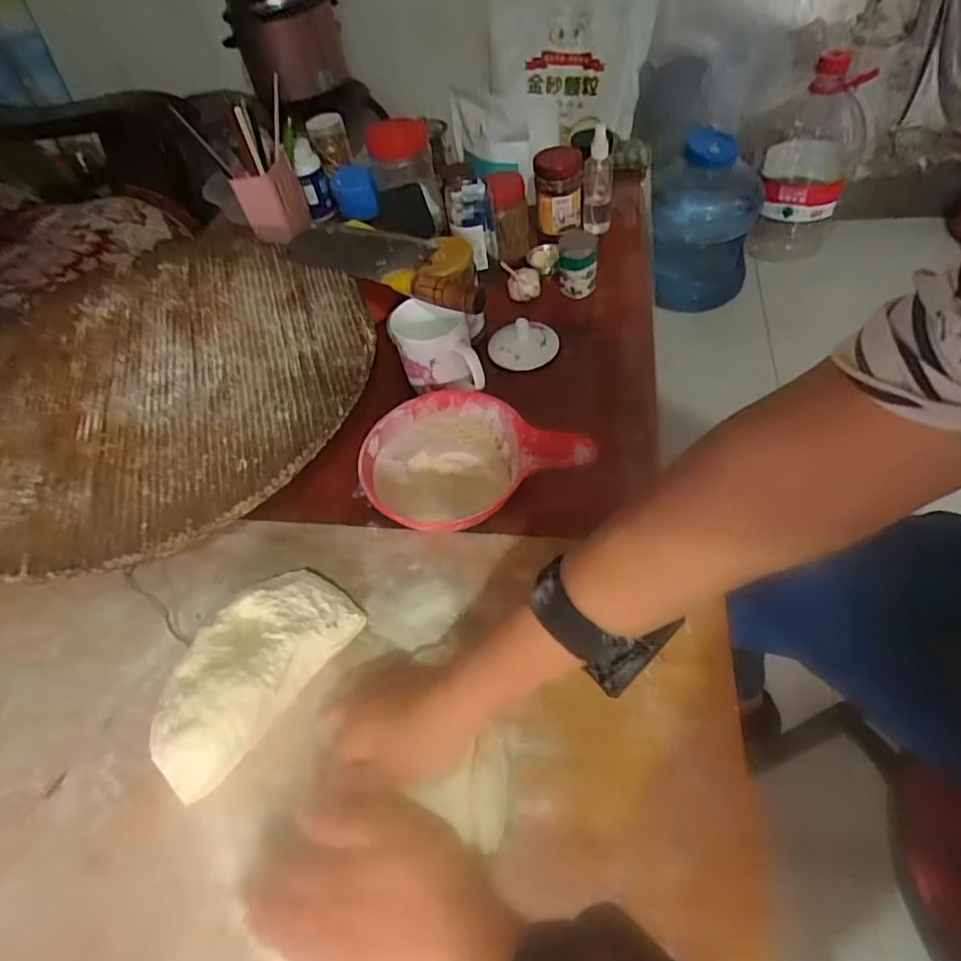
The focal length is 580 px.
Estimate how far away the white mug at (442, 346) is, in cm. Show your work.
Edge pixels: (386, 324), (483, 324)
Physical size ≈ 10.7 cm
Size in pixels = 483 - 386 = 97 px
Distance = focal length · physical size / size in pixels = 580 · 10.7 / 97 = 64.0 cm
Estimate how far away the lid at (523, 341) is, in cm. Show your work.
Edge pixels: (487, 346), (560, 346)
Physical size ≈ 8.9 cm
Size in pixels = 560 - 487 = 73 px
Distance = focal length · physical size / size in pixels = 580 · 8.9 / 73 = 70.7 cm
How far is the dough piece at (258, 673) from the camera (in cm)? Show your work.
Edge pixels: (329, 580), (155, 766)
Physical size ≈ 19.8 cm
Size in pixels = √((329 - 155)² + (766 - 580)²) = 255 px
Distance = focal length · physical size / size in pixels = 580 · 19.8 / 255 = 45.0 cm
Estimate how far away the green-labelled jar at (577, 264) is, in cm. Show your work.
Edge pixels: (579, 228), (576, 300)
Physical size ≈ 9.2 cm
Size in pixels = √((579 - 576)² + (300 - 228)²) = 72 px
Distance = focal length · physical size / size in pixels = 580 · 9.2 / 72 = 74.1 cm
